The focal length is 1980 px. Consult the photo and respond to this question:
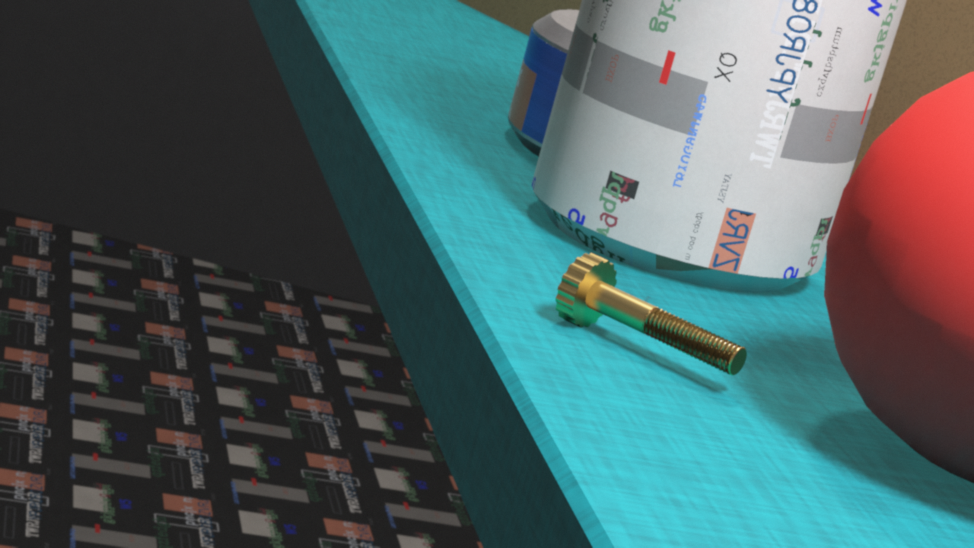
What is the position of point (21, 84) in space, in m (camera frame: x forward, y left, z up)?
(3.322, 0.781, 0.317)

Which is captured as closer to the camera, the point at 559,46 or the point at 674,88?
the point at 674,88

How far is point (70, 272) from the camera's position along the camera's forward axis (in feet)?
10.359

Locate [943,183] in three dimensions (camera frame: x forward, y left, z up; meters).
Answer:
(0.335, -0.077, 0.015)

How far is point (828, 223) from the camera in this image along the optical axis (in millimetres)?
457

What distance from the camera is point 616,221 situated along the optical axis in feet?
1.454

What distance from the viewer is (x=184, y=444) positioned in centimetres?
262.0

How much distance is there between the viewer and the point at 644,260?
446mm

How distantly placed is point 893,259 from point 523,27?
40.5 centimetres

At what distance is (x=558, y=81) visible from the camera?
521 millimetres

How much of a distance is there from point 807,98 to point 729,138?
19mm

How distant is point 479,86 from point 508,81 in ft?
0.079

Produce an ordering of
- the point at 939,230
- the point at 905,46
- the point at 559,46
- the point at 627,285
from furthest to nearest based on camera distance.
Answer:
1. the point at 905,46
2. the point at 559,46
3. the point at 627,285
4. the point at 939,230

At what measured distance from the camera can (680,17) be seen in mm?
430

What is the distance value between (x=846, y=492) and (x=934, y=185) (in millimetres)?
55

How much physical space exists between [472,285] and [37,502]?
202.9 cm

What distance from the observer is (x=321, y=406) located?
9.466 feet

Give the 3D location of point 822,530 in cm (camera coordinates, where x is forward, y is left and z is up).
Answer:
(32.0, -5.4, -4.2)

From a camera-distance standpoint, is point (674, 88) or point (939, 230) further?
point (674, 88)

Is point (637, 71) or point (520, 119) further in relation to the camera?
point (520, 119)

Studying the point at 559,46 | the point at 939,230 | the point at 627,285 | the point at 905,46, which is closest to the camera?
the point at 939,230

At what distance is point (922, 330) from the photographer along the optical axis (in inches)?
13.18
